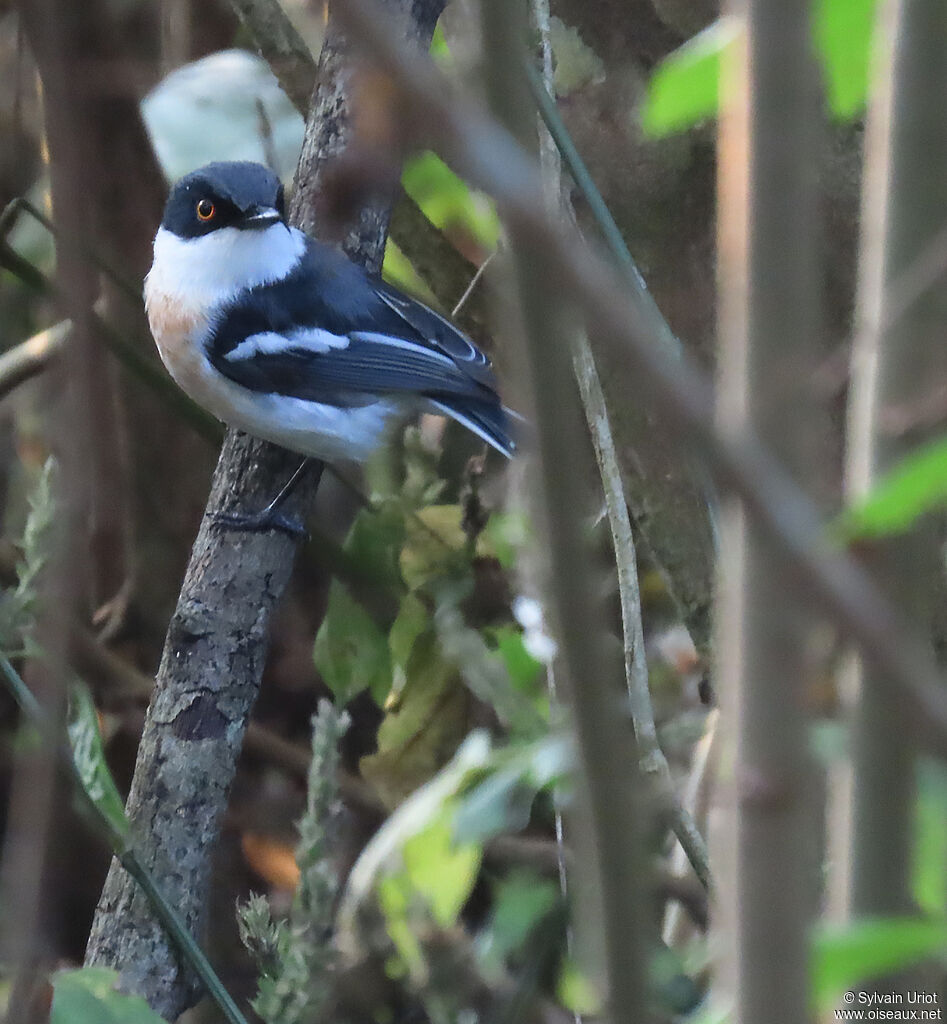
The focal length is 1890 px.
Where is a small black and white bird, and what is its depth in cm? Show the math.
Location: (298, 329)
Endpoints: (157, 237), (510, 455)
Size in the image = sqrt((510 - 157)^2 + (455 - 237)^2) = 415 px
Actual size: about 8.5 cm
Distance from the camera = focal length * actual size / size in the image = 1890 * 8.5 / 415 = 38.7 cm
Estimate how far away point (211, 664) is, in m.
0.306
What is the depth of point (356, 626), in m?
0.334
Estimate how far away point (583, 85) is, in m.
0.329
